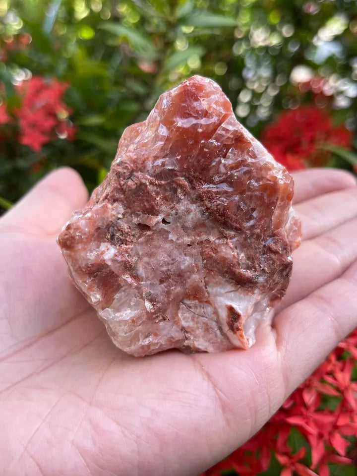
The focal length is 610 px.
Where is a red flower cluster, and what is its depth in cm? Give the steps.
Pixel: (303, 137)
Endpoints: (263, 142), (350, 132)
Size in pixels = sqrt((350 - 263)**2 + (142 - 132)**2) = 88 px
True size ~ 8.9 cm
Depth = focal length * true size / size in pixels = 610 * 8.9 / 88 = 61.7 cm
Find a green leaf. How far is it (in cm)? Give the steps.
Pixel: (132, 38)
Endpoints: (105, 22), (156, 54)
Size in pixels = sqrt((156 - 105)**2 + (54 - 22)**2) = 60 px
True size ~ 5.1 cm
Depth = focal length * true size / size in pixels = 610 * 5.1 / 60 = 51.9 cm
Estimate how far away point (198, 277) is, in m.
0.396
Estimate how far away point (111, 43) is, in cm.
65.4
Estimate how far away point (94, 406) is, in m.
0.380
